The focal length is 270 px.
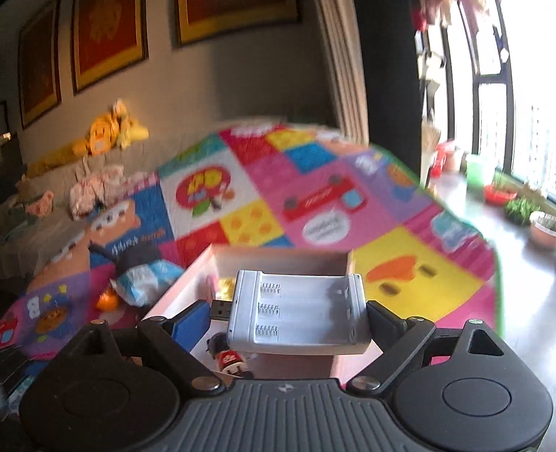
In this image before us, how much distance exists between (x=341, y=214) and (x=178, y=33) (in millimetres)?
1462

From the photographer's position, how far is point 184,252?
48.6 cm

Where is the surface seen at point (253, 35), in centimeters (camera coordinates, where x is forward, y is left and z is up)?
(118.5, 13.7, 101.7)

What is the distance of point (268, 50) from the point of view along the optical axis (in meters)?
1.22

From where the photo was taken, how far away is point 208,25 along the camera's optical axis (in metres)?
1.16

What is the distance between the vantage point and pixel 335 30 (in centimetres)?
81.3

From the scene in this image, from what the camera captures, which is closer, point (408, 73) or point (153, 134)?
point (408, 73)

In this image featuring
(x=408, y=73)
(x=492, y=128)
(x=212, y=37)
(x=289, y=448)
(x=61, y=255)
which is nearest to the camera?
(x=289, y=448)

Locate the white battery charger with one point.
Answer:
(300, 313)

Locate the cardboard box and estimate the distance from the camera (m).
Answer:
(282, 253), 0.348 m

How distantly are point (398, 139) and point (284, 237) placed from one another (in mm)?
845

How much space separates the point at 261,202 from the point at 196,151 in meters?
0.28

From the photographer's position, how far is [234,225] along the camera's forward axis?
51.7 cm

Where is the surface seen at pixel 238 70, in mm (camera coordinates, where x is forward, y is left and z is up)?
(1279, 218, 834)

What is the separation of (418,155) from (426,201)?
2.307 ft

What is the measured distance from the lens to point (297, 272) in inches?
13.85

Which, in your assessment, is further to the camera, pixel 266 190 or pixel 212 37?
pixel 212 37

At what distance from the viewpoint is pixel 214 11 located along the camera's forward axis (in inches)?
44.17

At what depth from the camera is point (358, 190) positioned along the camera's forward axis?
527 millimetres
